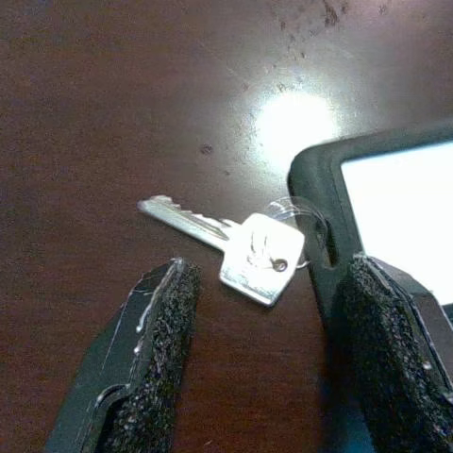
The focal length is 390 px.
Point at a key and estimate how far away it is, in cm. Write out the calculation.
Position in the image: (262, 247)
Edge pixels: (147, 200), (293, 273)
Size in pixels = sqrt((293 - 147)**2 + (273 - 200)**2) = 163 px
True size ~ 5.1 cm
Distance = focal length * true size / size in pixels = 390 * 5.1 / 163 = 12.2 cm
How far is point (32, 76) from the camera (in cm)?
13.9
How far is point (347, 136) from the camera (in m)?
0.13
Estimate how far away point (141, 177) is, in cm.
12.5
